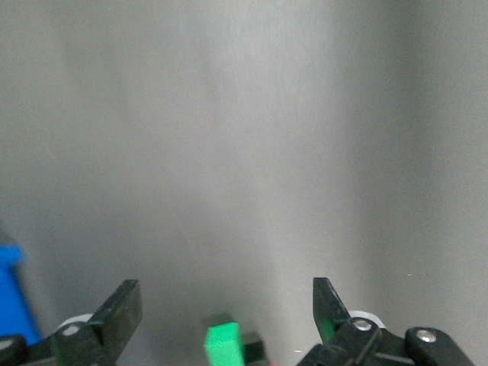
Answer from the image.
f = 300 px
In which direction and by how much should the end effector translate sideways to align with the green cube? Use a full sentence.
To line the gripper up with the green cube, it needs to move 15 millimeters to the left.
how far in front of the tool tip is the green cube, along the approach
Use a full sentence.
The green cube lies ahead of the gripper tips, along the gripper axis, by 158 millimeters.
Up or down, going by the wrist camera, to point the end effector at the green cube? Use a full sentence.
In the camera picture, the jaws need to travel toward the green cube by going down.
